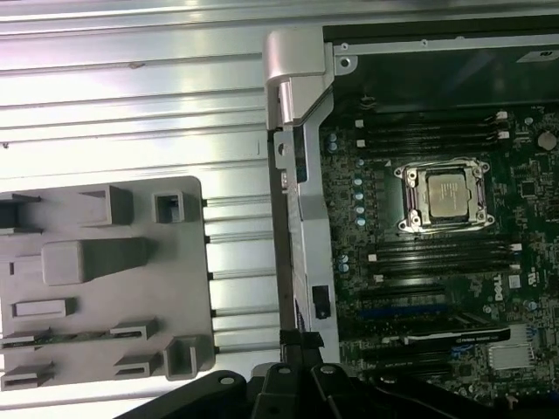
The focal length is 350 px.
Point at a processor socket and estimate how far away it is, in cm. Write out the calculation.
Position in the image: (445, 191)
Edges: (405, 199), (484, 192)
Apparent span = sqrt((484 - 405)**2 + (199 - 192)**2) = 79 px
Real span ~ 8.4 cm
Distance from the camera = focal length * real span / apparent span = 350 * 8.4 / 79 = 37.2 cm
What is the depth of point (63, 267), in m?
0.23
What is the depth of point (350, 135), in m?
0.36
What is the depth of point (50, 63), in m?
0.38
